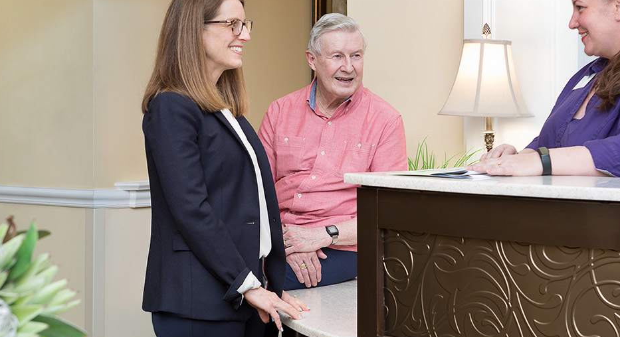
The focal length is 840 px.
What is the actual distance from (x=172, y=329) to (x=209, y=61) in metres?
0.70

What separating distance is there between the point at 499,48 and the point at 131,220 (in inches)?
86.0

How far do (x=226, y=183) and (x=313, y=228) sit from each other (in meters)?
0.51

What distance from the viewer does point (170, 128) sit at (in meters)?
2.07

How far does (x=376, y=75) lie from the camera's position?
383 centimetres

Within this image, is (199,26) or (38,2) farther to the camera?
(38,2)

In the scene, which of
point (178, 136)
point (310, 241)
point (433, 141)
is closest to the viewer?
point (178, 136)

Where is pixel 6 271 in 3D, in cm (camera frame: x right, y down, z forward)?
(-30, 10, 83)

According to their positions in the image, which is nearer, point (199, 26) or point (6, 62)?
point (199, 26)

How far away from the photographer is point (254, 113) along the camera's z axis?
4972 mm

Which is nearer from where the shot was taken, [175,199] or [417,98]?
[175,199]

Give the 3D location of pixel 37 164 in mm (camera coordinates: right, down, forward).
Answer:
(-1471, -23, 4496)

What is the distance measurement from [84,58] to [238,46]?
229 cm

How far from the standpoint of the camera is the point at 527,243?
175cm

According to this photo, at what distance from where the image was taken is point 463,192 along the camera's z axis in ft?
6.02

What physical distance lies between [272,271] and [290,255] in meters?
0.27

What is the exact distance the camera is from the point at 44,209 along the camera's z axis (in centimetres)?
445

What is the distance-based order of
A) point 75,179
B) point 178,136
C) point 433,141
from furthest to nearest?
point 75,179
point 433,141
point 178,136

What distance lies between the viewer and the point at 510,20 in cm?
337

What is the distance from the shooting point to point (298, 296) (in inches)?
99.0

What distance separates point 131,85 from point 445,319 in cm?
294

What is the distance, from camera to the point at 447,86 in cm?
361

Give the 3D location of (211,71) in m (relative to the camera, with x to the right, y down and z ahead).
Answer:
(-0.26, -0.26, 2.24)
